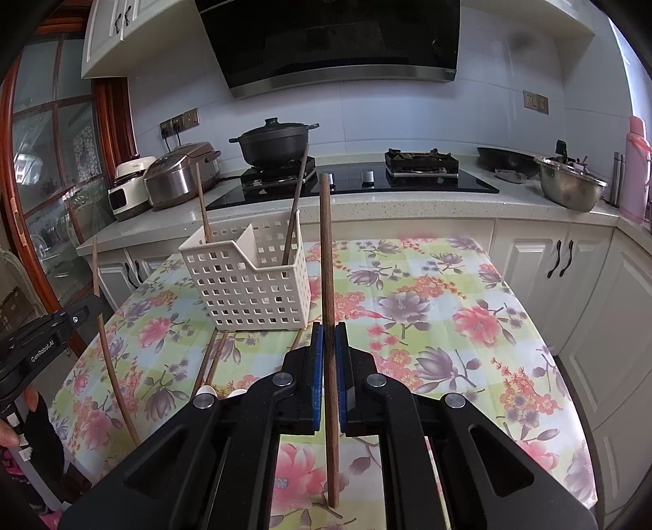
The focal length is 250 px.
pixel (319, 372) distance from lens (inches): 3.3
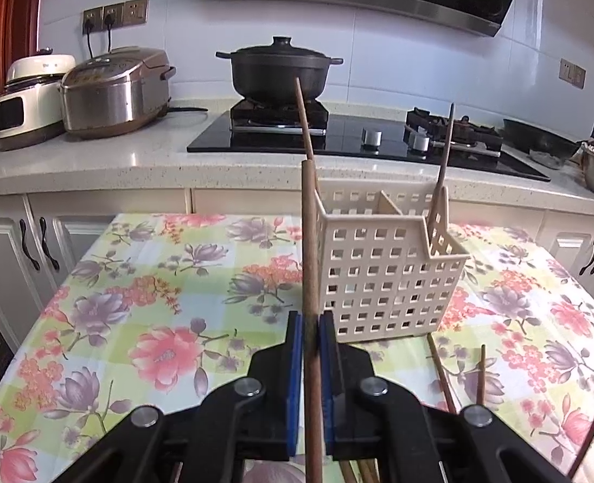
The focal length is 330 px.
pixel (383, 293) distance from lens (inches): 11.6
